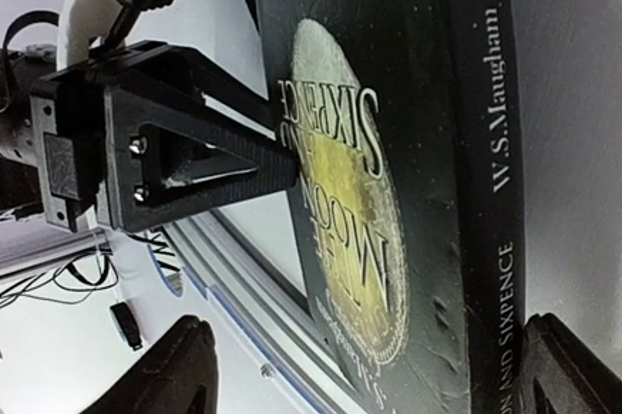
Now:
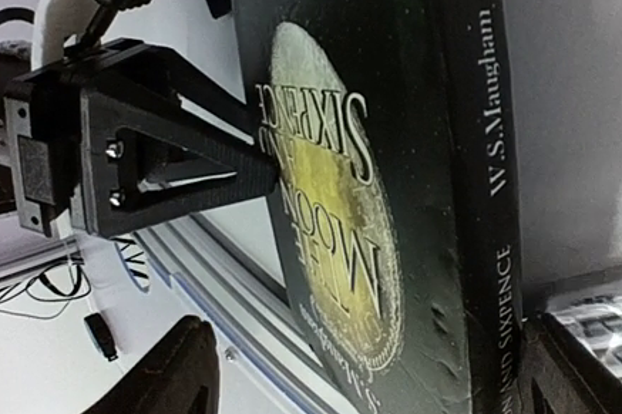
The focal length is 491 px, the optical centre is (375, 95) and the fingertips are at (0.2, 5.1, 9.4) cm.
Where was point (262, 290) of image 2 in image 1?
[276, 289]
